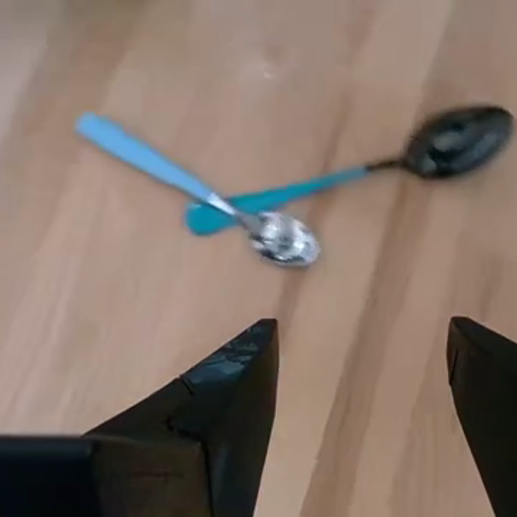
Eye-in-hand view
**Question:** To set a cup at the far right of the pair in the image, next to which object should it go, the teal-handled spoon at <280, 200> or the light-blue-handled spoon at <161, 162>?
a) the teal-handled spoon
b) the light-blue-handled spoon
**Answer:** a

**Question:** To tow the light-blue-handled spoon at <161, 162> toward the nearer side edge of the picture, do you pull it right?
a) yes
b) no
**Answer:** b

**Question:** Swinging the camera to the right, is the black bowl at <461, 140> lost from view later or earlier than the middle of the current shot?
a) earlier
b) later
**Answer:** b

